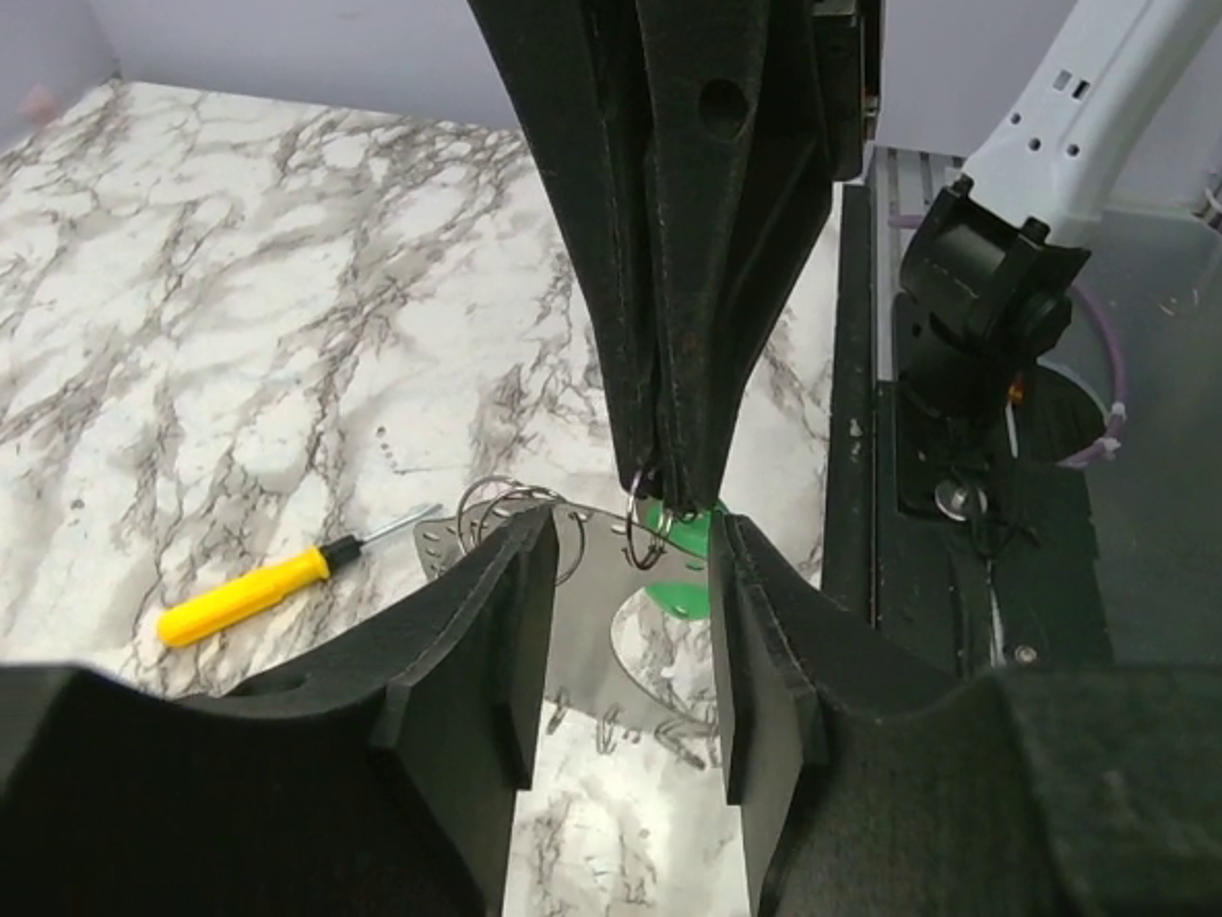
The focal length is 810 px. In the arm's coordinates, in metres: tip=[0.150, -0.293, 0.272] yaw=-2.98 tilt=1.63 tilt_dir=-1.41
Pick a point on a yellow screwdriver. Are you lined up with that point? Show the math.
Yellow screwdriver: at (203, 616)
Where the gripper would land if it went straight down: (632, 900)
Offset right in the picture ≈ -0.215 m
Offset up in the picture ≈ 0.117 m
Picture right, in the arm's axes = (cos(yaw), sin(yaw)) = (cos(-2.98), sin(-2.98)) = (-0.987, -0.161)
Picture up, in the arm's axes = (-sin(yaw), cos(yaw)) = (0.161, -0.987)
Move = offset right × picture right + offset up × picture up = -0.215 × (-0.987, -0.161) + 0.117 × (0.161, -0.987) = (0.231, -0.081) m
Target = tip + move = (0.150, -0.293) + (0.231, -0.081) = (0.381, -0.374) m
Length of the move = √(0.231² + (-0.081)²) = 0.245 m
Lined up (within 0.02 m)? 0.245 ≥ 0.02, so no
